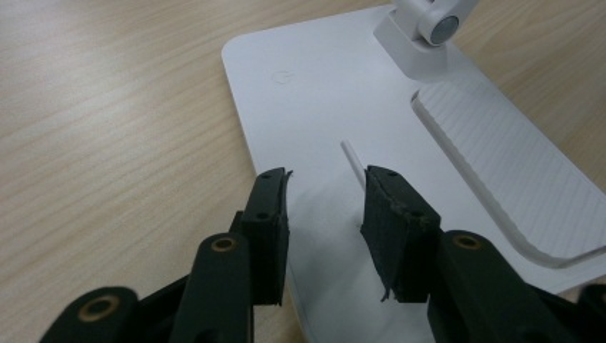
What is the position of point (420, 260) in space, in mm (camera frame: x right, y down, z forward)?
(28, 21, 74)

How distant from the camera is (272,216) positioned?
0.07 meters

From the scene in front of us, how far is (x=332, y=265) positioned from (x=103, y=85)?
0.532ft

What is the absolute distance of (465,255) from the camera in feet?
0.21

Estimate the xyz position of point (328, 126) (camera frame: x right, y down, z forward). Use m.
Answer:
(0.012, -0.022, 0.147)

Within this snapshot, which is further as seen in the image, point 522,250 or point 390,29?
point 390,29

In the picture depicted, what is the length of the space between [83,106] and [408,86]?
0.568ft

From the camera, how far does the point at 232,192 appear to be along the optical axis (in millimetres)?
136

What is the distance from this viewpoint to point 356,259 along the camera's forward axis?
98 mm

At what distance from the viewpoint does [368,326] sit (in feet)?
0.28

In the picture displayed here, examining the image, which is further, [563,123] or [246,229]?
[563,123]

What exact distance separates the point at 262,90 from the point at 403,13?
0.09 metres

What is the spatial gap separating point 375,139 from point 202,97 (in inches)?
3.74

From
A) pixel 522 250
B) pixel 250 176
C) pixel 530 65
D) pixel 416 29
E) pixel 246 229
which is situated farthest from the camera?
pixel 530 65

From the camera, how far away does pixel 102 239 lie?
122mm

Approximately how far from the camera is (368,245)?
0.10 metres

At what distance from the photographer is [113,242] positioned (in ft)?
0.40
